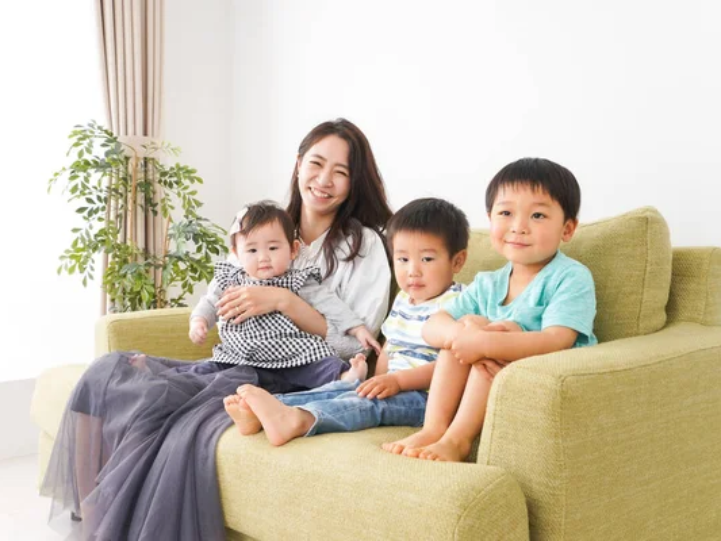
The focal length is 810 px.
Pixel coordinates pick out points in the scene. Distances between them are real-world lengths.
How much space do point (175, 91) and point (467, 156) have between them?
5.94ft

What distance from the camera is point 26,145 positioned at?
3.59m

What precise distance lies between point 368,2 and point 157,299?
156 cm

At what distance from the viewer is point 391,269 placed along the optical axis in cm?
247

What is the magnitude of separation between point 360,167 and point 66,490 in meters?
1.23

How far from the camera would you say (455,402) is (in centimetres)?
172

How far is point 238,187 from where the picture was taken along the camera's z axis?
4.30m

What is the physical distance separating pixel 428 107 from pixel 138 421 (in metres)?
1.78

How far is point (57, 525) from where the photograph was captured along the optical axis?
2116 millimetres

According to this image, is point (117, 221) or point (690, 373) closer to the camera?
point (690, 373)

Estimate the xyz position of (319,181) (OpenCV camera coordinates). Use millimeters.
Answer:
(-122, -266, 2446)

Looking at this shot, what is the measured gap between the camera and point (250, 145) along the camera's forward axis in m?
4.20

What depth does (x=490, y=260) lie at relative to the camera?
7.23 ft

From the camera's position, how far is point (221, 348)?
2311 mm

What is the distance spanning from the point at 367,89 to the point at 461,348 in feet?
6.54

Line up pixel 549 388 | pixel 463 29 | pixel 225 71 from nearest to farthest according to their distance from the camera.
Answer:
pixel 549 388 < pixel 463 29 < pixel 225 71

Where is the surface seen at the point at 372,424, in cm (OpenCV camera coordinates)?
(3, 35, 185)

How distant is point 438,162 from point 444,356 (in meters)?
1.49

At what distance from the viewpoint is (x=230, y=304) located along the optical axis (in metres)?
2.22

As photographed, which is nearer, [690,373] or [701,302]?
[690,373]

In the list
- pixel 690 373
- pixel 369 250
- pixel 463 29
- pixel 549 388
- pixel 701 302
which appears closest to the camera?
pixel 549 388

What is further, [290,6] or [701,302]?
[290,6]

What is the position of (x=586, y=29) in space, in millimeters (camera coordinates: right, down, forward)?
(716, -765, 2592)
